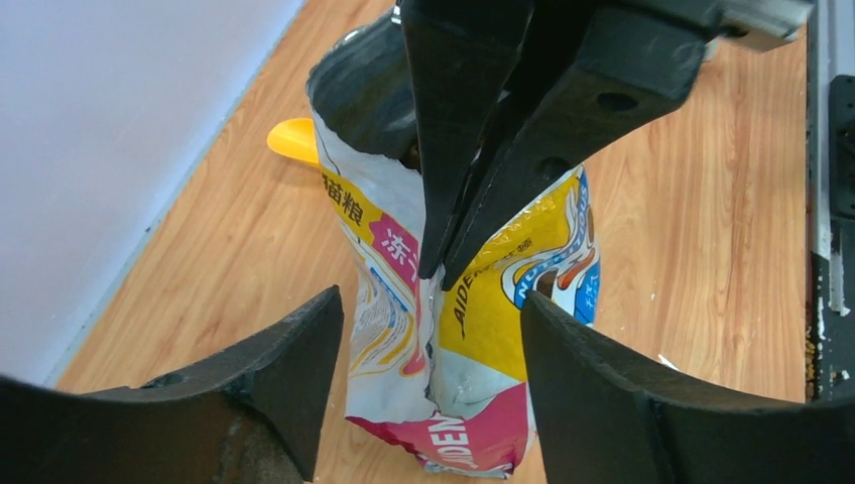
Question: How far off are the gripper fingertips from the yellow scoop? In mm, please. Digits only.
Answer: 413

